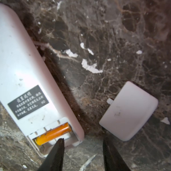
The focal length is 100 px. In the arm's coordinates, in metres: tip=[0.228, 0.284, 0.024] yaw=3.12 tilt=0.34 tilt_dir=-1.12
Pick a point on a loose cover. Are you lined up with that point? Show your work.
Loose cover: pixel (128, 110)
Spot straight below the gripper: (81, 143)
Error right in the picture ≈ 0.042 m
Error up in the picture ≈ 0.032 m
Picture right, in the arm's axes = (cos(yaw), sin(yaw)) = (cos(3.12), sin(3.12)) = (-1.000, 0.022)
Picture up, in the arm's axes = (-sin(yaw), cos(yaw)) = (-0.022, -1.000)
Move = error right × picture right + error up × picture up = 0.042 × (-1.000, 0.022) + 0.032 × (-0.022, -1.000) = (-0.043, -0.031) m
Goal = tip + move = (0.228, 0.284) + (-0.043, -0.031) = (0.185, 0.253) m
Length of the move = √((-0.043)² + (-0.031)²) = 0.053 m
Lined up (within 0.02 m)? 0.053 ≥ 0.02, so no
